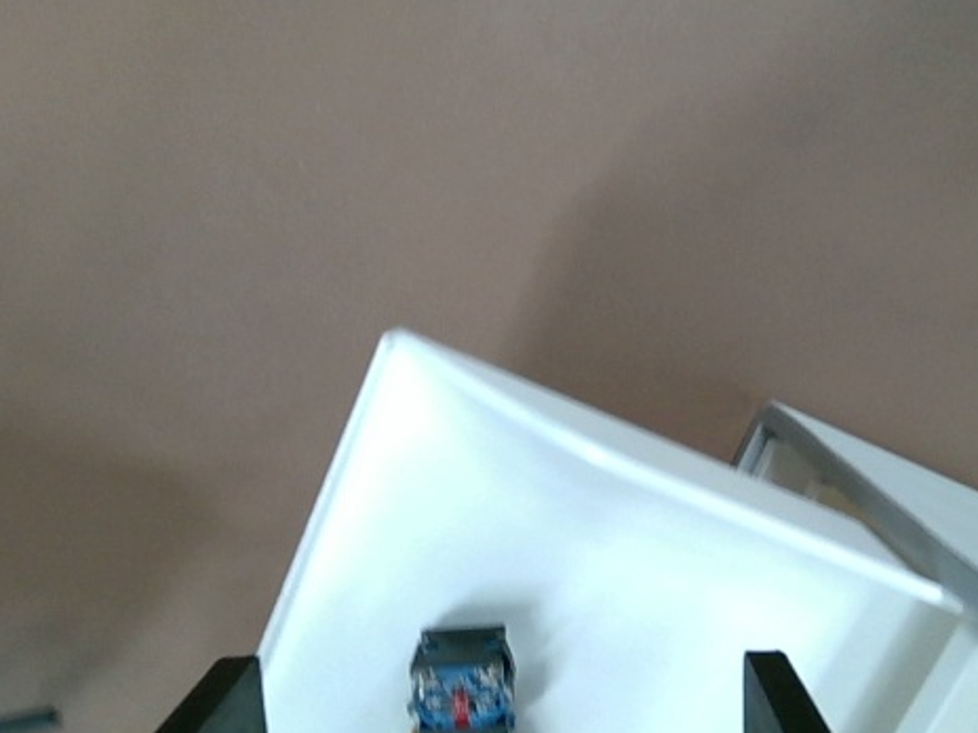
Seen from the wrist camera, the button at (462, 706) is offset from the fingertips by 0.8 in to the left.
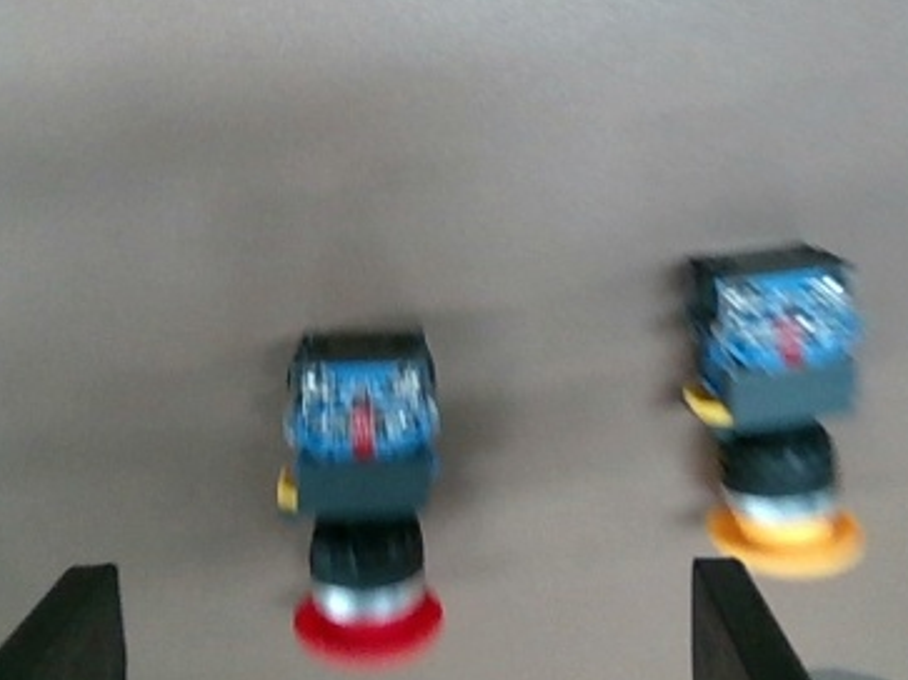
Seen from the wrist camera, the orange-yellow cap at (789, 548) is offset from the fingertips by 3.5 in to the right.
